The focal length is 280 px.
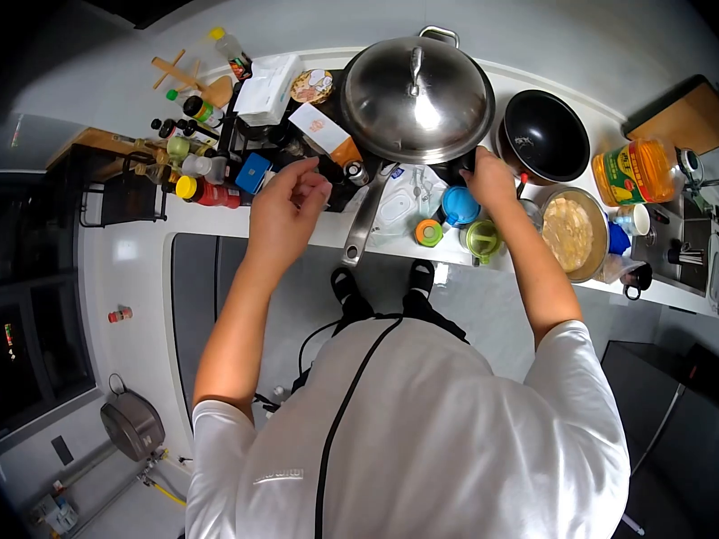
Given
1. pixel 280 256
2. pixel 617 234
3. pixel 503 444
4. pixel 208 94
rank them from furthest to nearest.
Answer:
1. pixel 208 94
2. pixel 617 234
3. pixel 280 256
4. pixel 503 444

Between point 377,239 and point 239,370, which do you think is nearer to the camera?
point 239,370

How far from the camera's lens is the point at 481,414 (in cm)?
22.0

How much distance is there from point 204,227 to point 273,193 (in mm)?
969

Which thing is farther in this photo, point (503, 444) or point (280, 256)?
point (280, 256)

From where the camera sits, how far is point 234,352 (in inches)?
12.60

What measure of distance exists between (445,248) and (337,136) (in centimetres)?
36.4

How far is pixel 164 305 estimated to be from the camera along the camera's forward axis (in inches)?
33.38

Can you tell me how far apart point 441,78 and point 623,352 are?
212.8cm

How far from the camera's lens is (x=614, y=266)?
0.480m

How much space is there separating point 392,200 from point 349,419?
50.6cm

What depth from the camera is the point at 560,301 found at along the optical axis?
329 millimetres

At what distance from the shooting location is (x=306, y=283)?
1639 millimetres

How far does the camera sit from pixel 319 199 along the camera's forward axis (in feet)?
1.113

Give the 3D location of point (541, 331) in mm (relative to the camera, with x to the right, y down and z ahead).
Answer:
(288, 96, 361)

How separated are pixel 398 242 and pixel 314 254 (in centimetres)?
99.5

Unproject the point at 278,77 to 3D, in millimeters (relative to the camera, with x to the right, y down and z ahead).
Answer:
(-208, -486, 552)

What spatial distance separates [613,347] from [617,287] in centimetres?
120.0

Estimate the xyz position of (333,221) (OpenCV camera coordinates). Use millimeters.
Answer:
(-65, -118, 671)

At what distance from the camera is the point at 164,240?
0.811 m

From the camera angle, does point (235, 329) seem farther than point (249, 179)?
No

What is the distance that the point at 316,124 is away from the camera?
501 millimetres

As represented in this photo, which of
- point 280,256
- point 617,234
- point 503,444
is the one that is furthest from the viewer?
point 617,234
